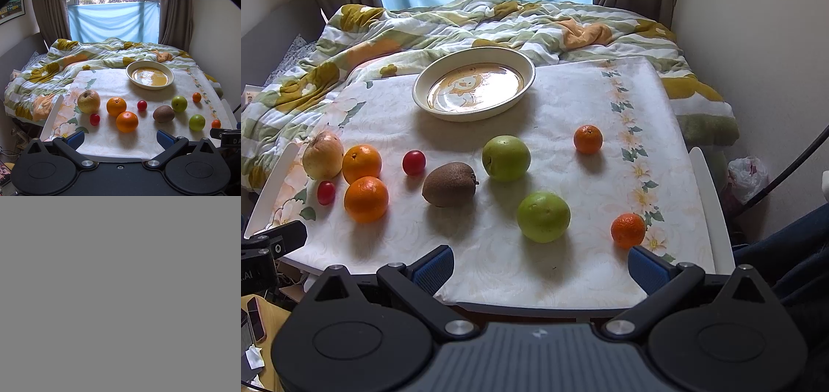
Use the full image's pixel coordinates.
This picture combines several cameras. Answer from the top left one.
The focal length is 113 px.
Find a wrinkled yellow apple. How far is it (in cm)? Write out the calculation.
Location: (89, 101)
Opposite edges: (88, 89), (88, 113)
Size in the image = 113 − 89 = 24 px
Physical size ≈ 7.0 cm
Depth = focal length × physical size ÷ size in the image = 113 × 7.0 ÷ 24 = 33.0 cm
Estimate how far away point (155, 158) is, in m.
0.07
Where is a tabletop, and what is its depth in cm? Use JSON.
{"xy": [114, 144], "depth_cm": 27.3}
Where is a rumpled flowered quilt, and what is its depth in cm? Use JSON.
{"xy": [60, 63], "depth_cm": 88.4}
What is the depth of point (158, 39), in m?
1.35
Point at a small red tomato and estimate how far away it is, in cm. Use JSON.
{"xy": [95, 119], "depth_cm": 30.3}
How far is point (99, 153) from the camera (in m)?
0.25
